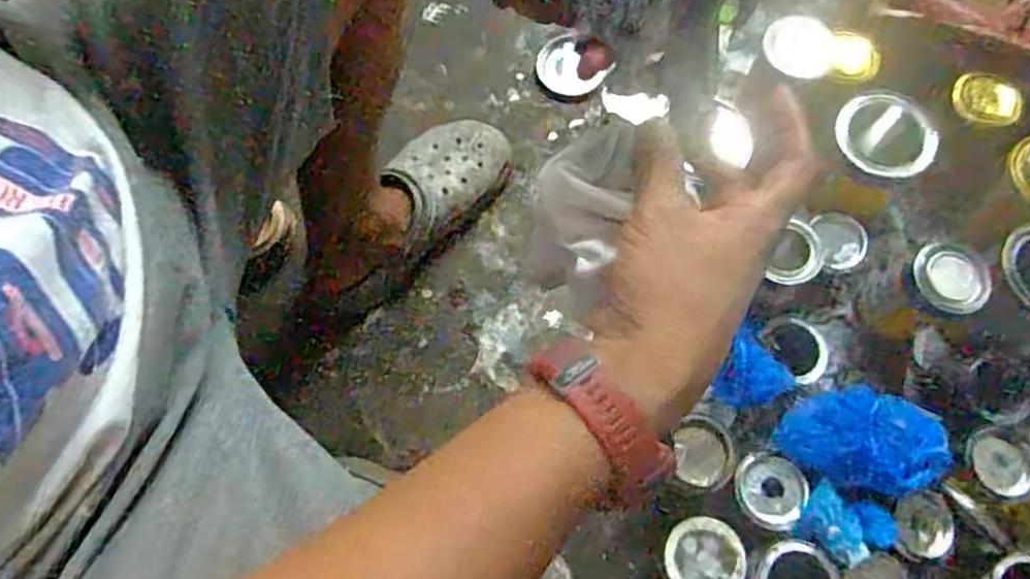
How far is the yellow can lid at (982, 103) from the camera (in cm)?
76.9
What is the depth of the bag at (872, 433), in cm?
67.2
